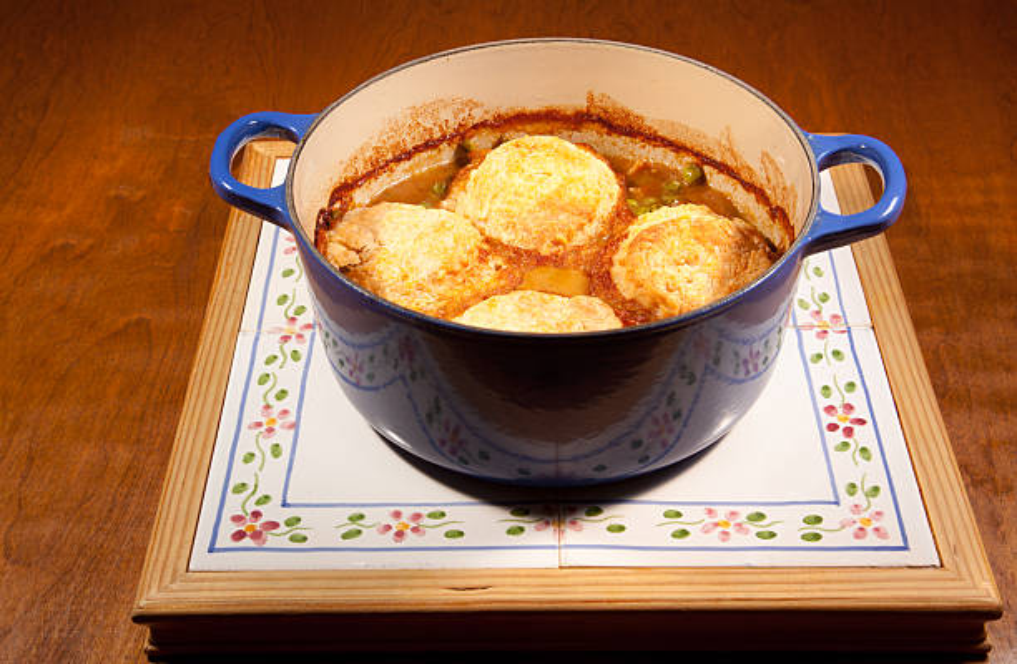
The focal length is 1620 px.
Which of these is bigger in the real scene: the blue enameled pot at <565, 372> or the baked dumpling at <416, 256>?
The blue enameled pot

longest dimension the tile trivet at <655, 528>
33cm

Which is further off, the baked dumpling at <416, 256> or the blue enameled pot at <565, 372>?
The baked dumpling

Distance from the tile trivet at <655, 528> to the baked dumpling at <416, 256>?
16cm

